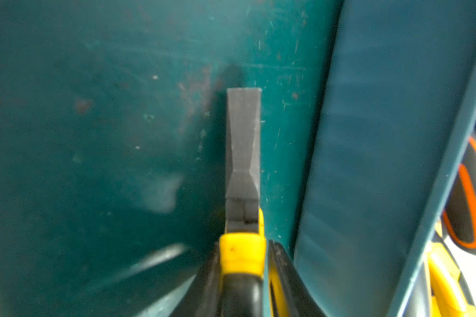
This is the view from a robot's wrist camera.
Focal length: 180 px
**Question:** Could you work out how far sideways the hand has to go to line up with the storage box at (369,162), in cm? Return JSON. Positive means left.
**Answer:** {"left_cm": -5.8}

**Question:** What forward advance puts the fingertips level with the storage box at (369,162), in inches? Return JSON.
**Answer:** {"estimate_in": 0.5}

